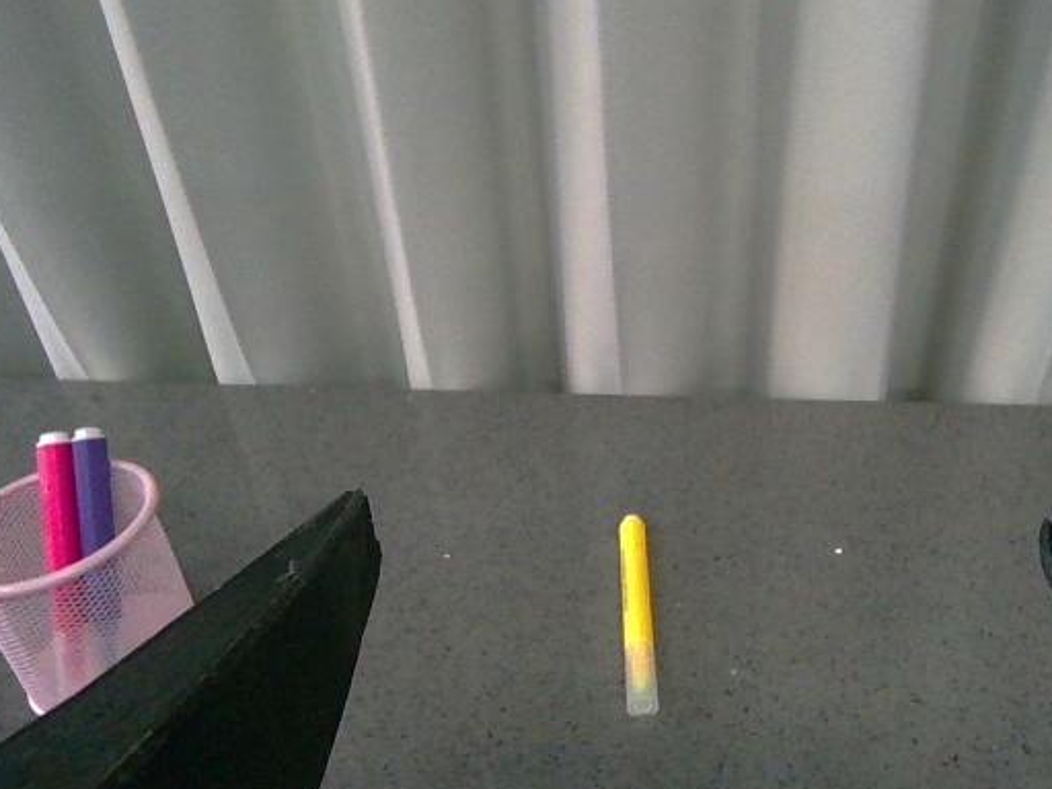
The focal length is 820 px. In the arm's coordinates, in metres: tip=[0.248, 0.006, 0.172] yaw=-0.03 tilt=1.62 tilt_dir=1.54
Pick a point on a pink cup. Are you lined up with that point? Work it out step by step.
Pink cup: at (54, 625)
Spot straight below the gripper: below the image
Gap right in the image ~ -0.278 m
Gap up in the image ~ 0.188 m
Image right, in the arm's axes = (cos(yaw), sin(yaw)) = (cos(-0.03), sin(-0.03)) = (1.000, -0.030)
Image up, in the arm's axes = (-sin(yaw), cos(yaw)) = (0.030, 1.000)
Move = gap right * image right + gap up * image up = -0.278 * (1.000, -0.030) + 0.188 * (0.030, 1.000) = (-0.272, 0.196) m
New position = tip + move = (0.248, 0.006) + (-0.272, 0.196) = (-0.024, 0.202) m
Length of the move = sqrt((-0.272)**2 + 0.196**2) = 0.335 m
Lined up (within 0.02 m)? 0.335 >= 0.02, so no
